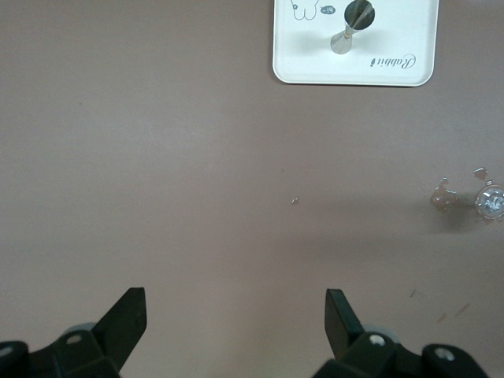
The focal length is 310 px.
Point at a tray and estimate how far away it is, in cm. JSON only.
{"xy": [299, 47], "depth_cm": 58.7}
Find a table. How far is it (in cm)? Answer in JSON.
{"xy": [236, 309], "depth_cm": 64.2}
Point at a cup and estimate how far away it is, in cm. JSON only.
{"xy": [350, 24], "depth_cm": 47.9}
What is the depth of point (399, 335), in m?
0.65
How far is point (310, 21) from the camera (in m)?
0.58
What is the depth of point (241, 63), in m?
0.59
